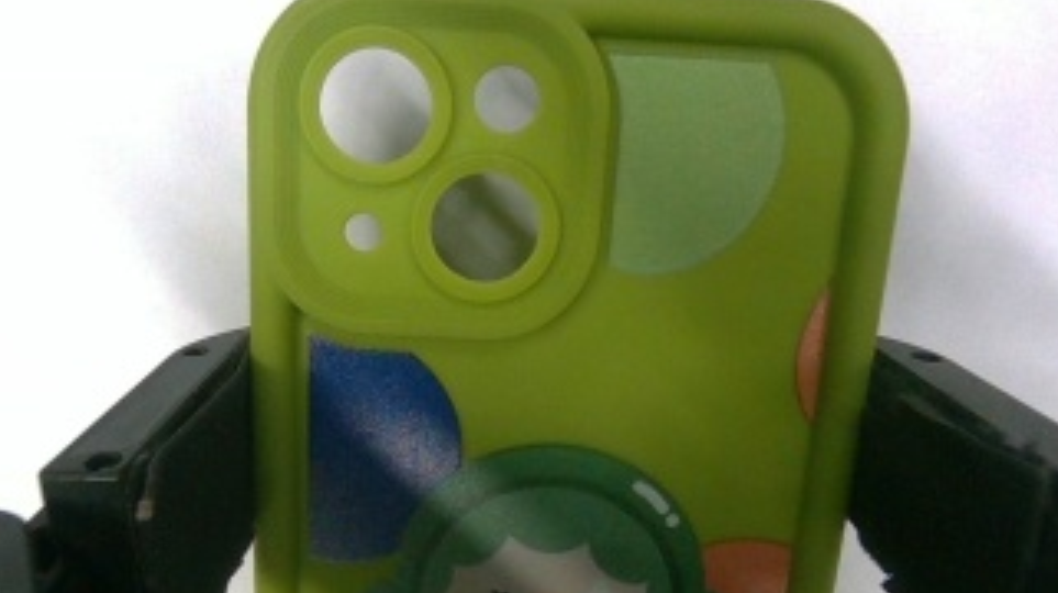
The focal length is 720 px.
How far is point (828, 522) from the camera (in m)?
0.082
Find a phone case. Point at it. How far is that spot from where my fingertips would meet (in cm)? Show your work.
Where the fingertips would meet: at (529, 385), depth ≈ 11.2 cm
Phone case: at (578, 166), depth ≈ 7.5 cm
Forward = object depth - fingertip depth = 7.5 - 11.2 = -3.7 cm
Right of the fingertips ≈ 0.2 cm
Down from the fingertips ≈ -2.6 cm
Distance = sqrt(forward^2 + right^2 + down^2) = sqrt((-3.7)^2 + 0.2^2 + (-2.6)^2) = 4.5 cm
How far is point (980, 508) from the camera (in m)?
0.066
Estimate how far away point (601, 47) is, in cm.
7.4
